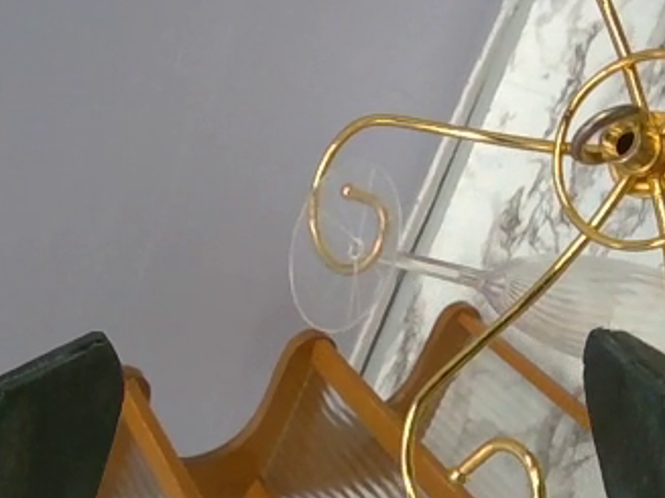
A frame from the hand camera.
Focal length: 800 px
- how far away is the spot at pixel (371, 108) from the camera in this shot
Tell me briefly.
- It's 687mm away.
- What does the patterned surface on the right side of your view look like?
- White marble with grey veins
- Distance from the spot at pixel (198, 153) to the rack at (627, 137)? Tell me briefly.
- ~451mm
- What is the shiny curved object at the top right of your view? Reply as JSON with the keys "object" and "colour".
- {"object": "metal wire rack", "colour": "gold"}
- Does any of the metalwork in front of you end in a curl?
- Yes, it does.
- Please report the distance between the lens and the spot at pixel (306, 409). Tell me briefly.
- It's about 588mm away.
- What depth does the camera see the rack at (627, 137) at? Tell me briefly.
- 210mm from the camera.
